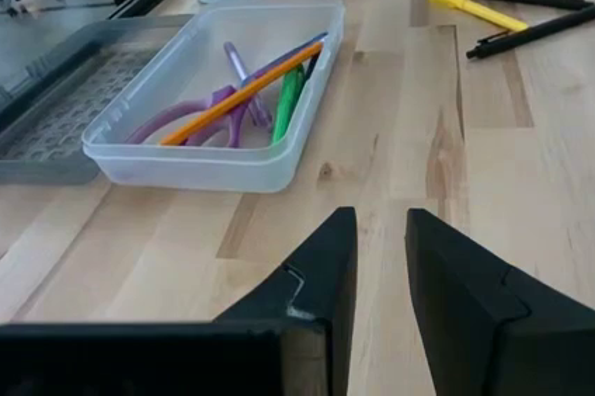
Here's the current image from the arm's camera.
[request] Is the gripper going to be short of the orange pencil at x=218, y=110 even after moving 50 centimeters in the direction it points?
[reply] no
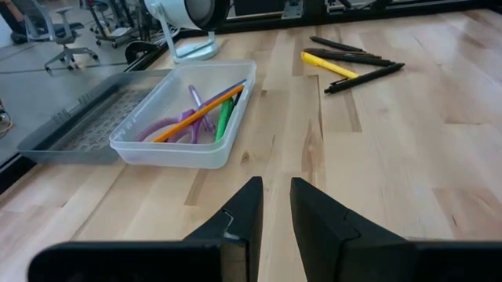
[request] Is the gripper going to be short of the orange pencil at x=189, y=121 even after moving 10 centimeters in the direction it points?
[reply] yes
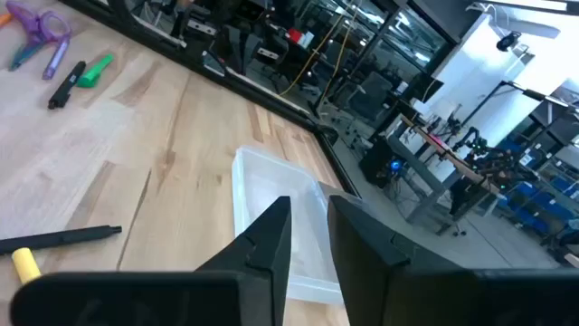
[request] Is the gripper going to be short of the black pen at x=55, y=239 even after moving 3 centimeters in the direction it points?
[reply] yes
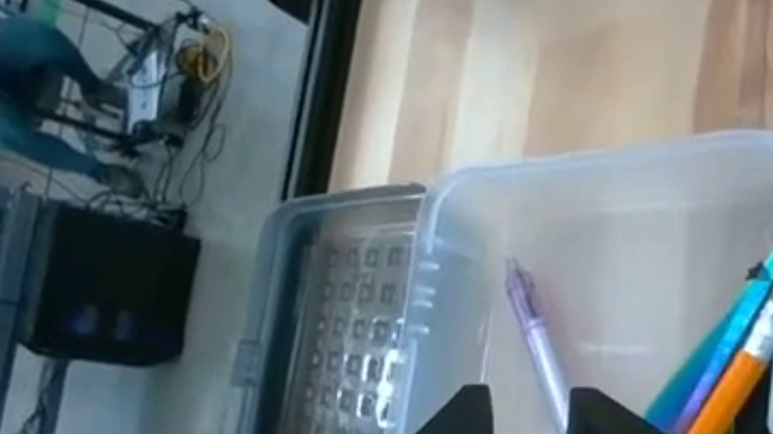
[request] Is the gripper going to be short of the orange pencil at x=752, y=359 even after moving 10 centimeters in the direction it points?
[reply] no
